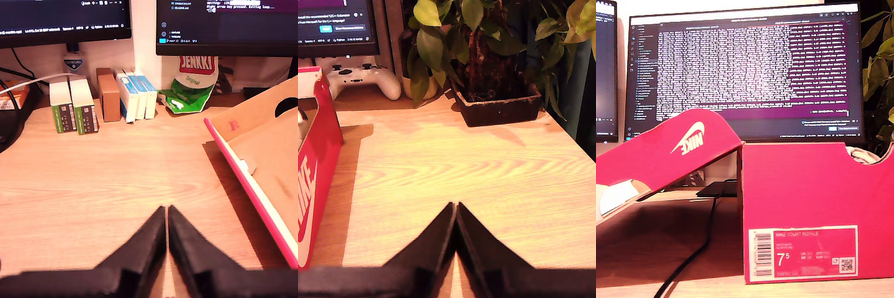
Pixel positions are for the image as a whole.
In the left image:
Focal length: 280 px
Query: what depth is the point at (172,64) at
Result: ~23 inches
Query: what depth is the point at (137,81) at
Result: ~21 inches
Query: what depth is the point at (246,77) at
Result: ~24 inches
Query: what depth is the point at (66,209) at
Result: ~12 inches
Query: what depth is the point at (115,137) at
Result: ~18 inches
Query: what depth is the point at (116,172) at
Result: ~15 inches
